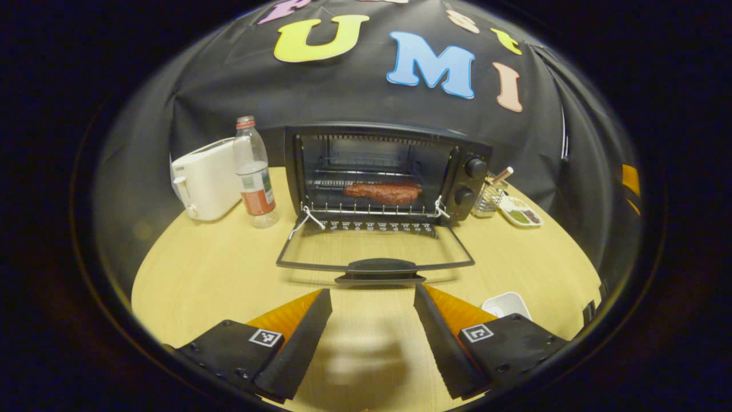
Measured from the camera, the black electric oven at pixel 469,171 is 283 millimeters away.
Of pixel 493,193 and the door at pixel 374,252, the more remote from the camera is pixel 493,193.
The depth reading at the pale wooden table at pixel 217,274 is 222 millimeters.
